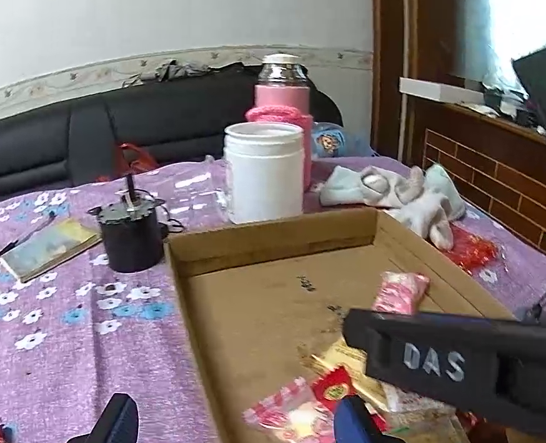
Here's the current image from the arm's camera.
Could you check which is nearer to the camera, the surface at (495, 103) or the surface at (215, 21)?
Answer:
the surface at (495, 103)
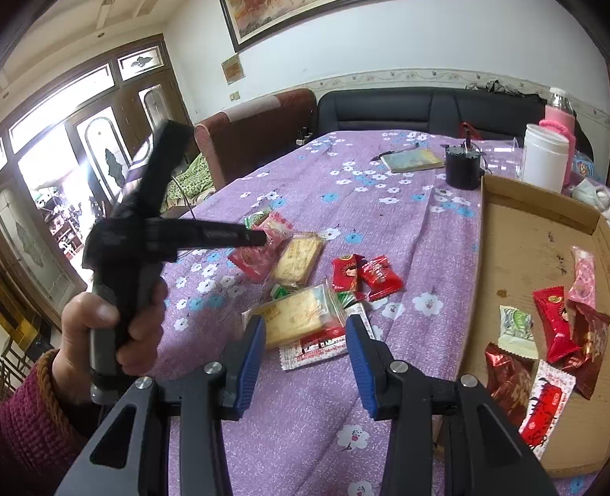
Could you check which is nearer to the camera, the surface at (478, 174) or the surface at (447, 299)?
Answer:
the surface at (447, 299)
